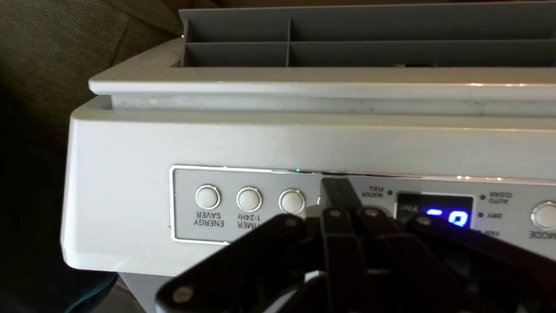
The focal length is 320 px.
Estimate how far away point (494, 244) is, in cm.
10.7
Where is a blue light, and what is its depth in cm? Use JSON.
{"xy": [456, 215], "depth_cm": 17.8}
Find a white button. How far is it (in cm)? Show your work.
Pixel: (249, 198)
Opposite edges: (236, 199), (261, 199)
Size in the image = 261 - 236 = 25 px
Actual size ≈ 1.5 cm
Depth = focal length * actual size / size in the image = 320 * 1.5 / 25 = 19.2 cm
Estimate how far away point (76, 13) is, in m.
0.307
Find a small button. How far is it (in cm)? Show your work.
Pixel: (292, 199)
Opposite edges: (279, 201), (304, 201)
Size in the image = 304 - 279 = 25 px
Actual size ≈ 1.5 cm
Depth = focal length * actual size / size in the image = 320 * 1.5 / 25 = 19.2 cm
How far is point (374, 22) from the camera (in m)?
0.232
